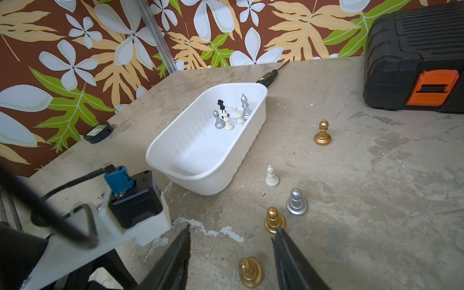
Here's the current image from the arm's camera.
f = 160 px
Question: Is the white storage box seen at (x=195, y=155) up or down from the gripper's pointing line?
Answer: down

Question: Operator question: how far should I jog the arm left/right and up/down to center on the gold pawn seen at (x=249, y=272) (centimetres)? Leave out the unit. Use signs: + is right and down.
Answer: +1.9, +10.1

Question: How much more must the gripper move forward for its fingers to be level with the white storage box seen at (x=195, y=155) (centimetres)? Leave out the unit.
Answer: 23.2

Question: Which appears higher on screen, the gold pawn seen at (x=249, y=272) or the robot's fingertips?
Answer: the robot's fingertips

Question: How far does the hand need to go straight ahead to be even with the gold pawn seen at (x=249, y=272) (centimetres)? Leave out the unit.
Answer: 3.5

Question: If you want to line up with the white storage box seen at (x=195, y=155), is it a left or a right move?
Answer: left

